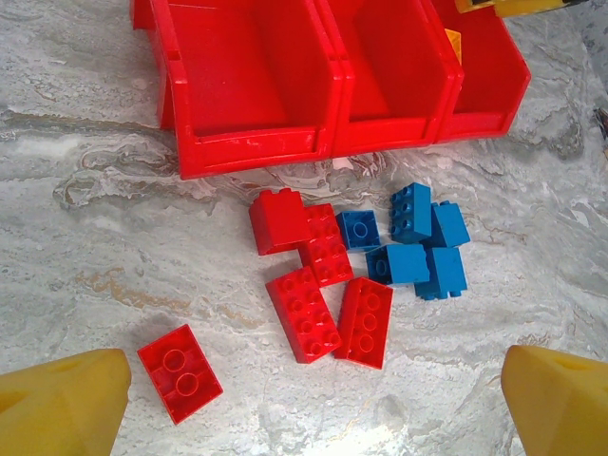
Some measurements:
[INFO] measured depth of the spot at pixel column 353, row 176 (cm): 35
[INFO] line length the spot at pixel column 54, row 85 to the spot at pixel column 112, row 217 (cm): 10
[INFO] the spot at pixel column 112, row 217 range from camera (cm): 25
[INFO] the spot at pixel column 265, row 237 camera range (cm): 27
[INFO] more remote of the spot at pixel column 427, row 346 and the spot at pixel column 256, row 394: spot at pixel column 427, row 346
[INFO] measured depth of the spot at pixel column 54, row 85 (cm): 26
[INFO] the spot at pixel column 328, row 195 depth value (cm): 33
